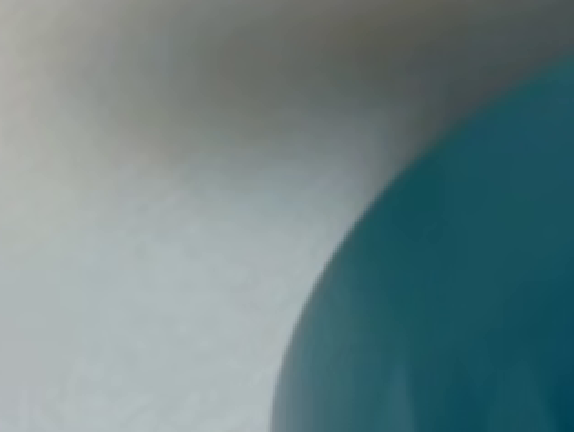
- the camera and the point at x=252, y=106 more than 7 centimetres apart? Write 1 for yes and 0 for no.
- 1
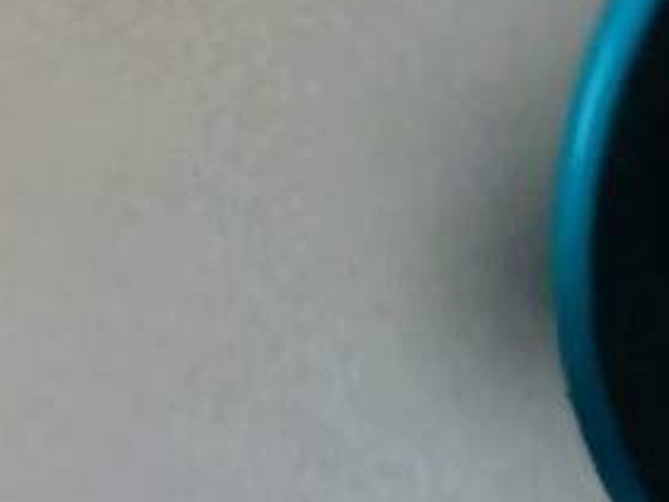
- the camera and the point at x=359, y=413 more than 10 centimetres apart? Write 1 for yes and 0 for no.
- 1
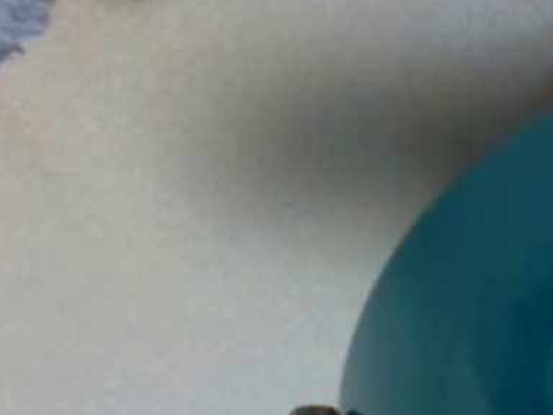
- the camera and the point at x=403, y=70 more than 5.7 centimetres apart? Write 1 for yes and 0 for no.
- 1
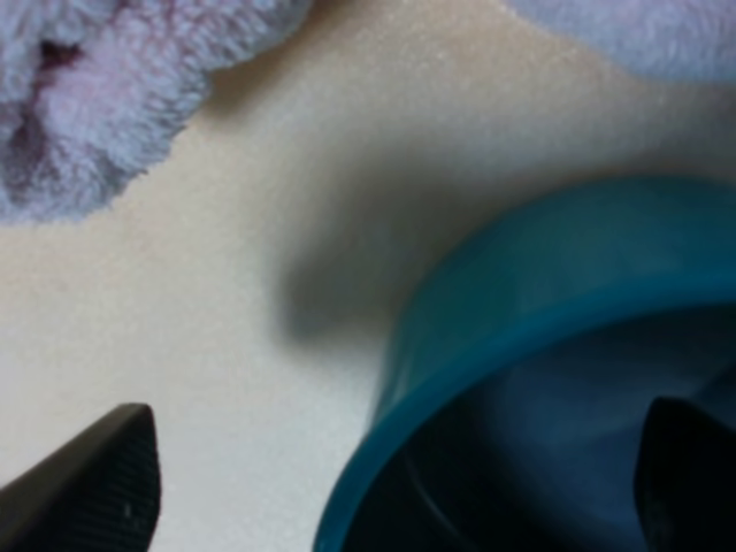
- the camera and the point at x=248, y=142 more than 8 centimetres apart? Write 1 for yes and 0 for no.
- 1
